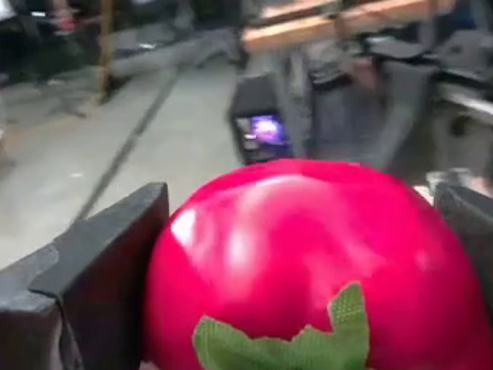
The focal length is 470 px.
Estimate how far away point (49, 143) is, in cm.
363.9
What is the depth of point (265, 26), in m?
1.836
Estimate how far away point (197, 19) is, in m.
4.194
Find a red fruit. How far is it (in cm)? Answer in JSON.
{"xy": [295, 229], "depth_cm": 7.2}
